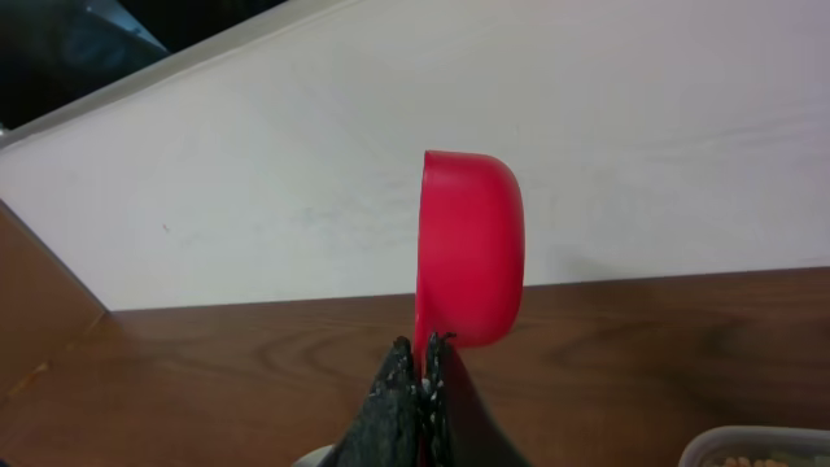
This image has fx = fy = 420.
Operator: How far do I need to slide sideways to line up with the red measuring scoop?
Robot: 1.5 centimetres to the right.
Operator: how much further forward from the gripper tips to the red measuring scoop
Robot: 2.2 centimetres.
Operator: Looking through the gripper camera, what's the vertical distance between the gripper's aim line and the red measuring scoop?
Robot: 2.9 centimetres up.
